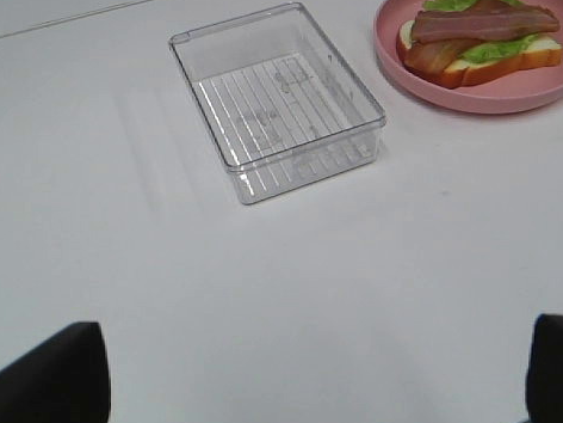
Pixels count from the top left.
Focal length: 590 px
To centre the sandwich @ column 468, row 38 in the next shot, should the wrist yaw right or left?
right
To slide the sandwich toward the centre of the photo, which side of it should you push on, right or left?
right
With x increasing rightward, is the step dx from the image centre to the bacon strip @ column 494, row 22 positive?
yes
